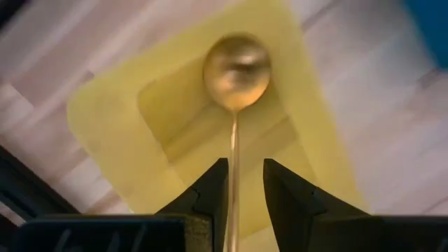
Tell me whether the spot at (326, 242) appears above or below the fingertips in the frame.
The spot at (326, 242) appears below the fingertips in the frame.
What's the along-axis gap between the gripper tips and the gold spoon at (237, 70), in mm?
The gold spoon at (237, 70) is 63 millimetres ahead.
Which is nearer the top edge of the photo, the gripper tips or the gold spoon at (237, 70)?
The gold spoon at (237, 70) is closer to the top edge than the gripper tips.
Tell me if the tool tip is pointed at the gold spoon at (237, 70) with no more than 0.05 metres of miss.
Yes
